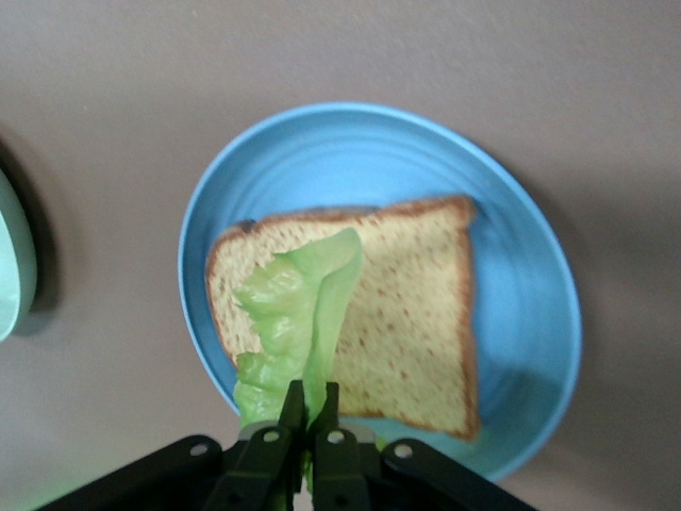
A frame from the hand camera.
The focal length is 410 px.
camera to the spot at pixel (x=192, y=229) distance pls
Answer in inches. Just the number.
8.9
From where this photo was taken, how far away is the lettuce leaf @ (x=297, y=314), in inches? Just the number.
6.2
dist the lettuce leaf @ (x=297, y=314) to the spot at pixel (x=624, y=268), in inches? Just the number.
5.3
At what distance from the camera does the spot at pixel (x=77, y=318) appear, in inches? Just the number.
13.1
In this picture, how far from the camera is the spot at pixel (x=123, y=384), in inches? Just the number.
13.2
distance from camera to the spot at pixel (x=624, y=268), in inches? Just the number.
6.6
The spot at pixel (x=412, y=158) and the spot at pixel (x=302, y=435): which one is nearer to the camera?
spot at pixel (x=302, y=435)
